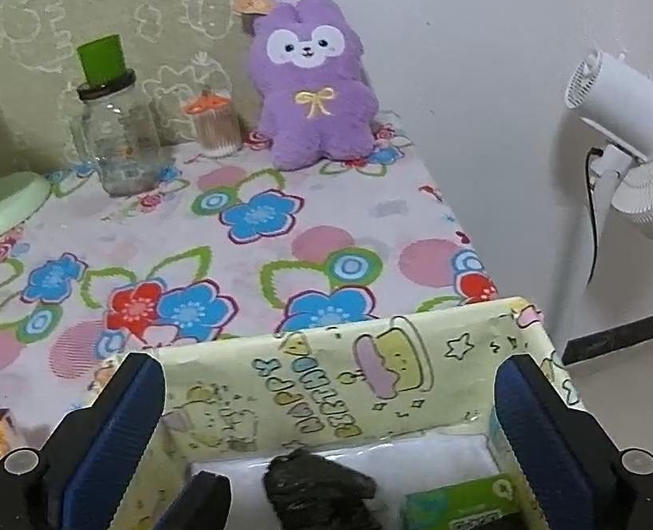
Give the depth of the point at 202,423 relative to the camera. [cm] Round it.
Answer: Around 23 centimeters.
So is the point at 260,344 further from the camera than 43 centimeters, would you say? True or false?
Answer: False.
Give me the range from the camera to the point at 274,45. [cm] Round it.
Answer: Around 53 centimeters.
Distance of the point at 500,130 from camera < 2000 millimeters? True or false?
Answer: True.
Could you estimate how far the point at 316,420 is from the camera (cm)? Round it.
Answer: Around 23 centimeters.
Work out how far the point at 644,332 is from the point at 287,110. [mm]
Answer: Around 1112 millimeters.
